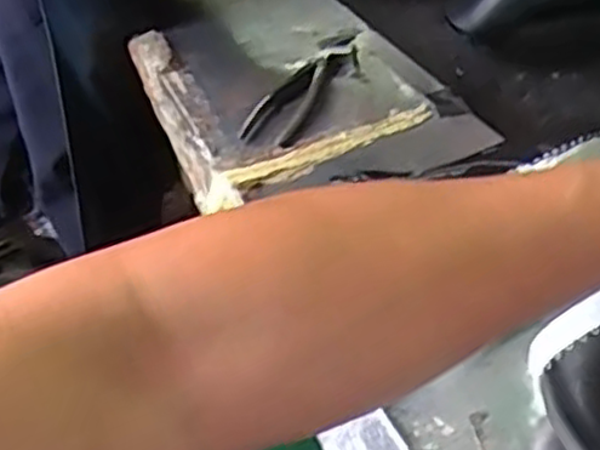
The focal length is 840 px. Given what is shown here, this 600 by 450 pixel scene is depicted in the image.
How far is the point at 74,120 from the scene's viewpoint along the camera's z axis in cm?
101.6

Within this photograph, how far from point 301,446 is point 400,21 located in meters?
0.68

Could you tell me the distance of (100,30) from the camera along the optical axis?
0.94m

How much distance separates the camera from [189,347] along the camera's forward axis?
0.28 m

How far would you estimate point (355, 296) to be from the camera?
29.7 centimetres

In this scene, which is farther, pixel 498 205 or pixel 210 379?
pixel 498 205

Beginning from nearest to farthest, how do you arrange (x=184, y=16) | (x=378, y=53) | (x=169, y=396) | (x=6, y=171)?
(x=169, y=396) < (x=378, y=53) < (x=184, y=16) < (x=6, y=171)

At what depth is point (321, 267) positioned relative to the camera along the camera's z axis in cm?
29.7

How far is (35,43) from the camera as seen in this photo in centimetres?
95.4

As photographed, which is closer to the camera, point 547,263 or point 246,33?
point 547,263

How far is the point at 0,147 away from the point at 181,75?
0.59 metres

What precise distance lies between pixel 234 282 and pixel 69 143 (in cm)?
80.8

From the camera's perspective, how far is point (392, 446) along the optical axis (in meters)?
0.48

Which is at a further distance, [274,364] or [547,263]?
[547,263]

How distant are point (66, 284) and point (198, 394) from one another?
58 mm

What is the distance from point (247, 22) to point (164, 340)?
703mm

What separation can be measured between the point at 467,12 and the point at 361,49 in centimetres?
11.3

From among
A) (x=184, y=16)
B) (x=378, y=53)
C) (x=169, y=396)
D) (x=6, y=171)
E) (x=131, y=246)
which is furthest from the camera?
(x=6, y=171)

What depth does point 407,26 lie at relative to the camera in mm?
943

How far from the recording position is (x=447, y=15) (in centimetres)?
86.8

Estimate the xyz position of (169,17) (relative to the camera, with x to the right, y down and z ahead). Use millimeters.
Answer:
(-152, -241, 967)

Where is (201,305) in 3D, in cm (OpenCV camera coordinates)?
(-3.4, 2.7, 28.8)

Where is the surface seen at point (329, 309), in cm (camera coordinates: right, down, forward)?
(1.0, 3.0, 29.4)
